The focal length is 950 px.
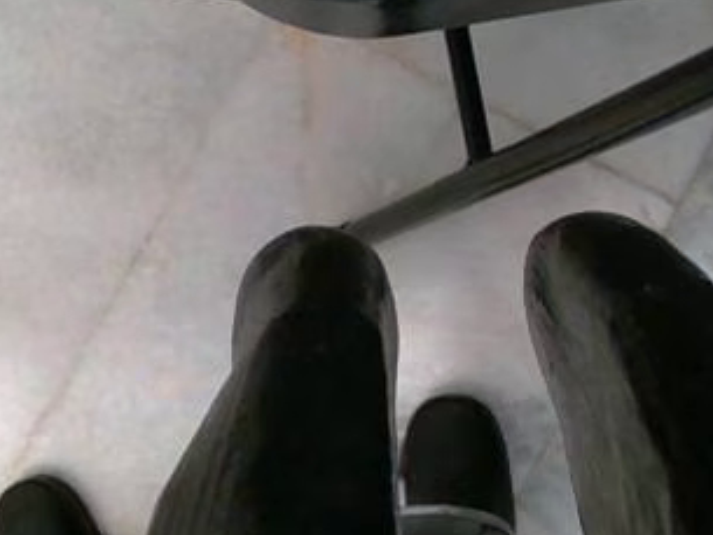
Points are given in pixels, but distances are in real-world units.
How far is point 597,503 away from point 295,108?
60.8 centimetres

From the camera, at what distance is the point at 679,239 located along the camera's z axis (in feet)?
2.093

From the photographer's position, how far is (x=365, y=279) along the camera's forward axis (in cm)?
9.1

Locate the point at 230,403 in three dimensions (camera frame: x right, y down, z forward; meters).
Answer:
(-0.010, 0.010, 0.073)

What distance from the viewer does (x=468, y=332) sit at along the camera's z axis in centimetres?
64.9

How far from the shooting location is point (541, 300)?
4.03 inches

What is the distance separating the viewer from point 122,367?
67.2 centimetres

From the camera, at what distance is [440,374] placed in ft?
2.132

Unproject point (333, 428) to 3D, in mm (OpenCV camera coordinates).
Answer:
(-2, 12, 68)

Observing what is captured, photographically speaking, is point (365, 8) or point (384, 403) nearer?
point (384, 403)

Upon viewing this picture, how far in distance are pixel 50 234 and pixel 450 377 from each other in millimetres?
305

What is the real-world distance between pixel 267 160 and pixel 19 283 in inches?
7.94

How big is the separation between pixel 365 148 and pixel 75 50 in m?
0.229

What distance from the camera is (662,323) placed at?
7.6cm

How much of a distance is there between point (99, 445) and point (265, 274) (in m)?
0.615

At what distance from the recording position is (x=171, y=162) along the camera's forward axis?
67.8 cm

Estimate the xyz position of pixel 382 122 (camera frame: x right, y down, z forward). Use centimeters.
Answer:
(1.9, -10.2, 66.2)

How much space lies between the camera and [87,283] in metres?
0.678

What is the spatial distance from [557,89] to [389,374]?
0.601m
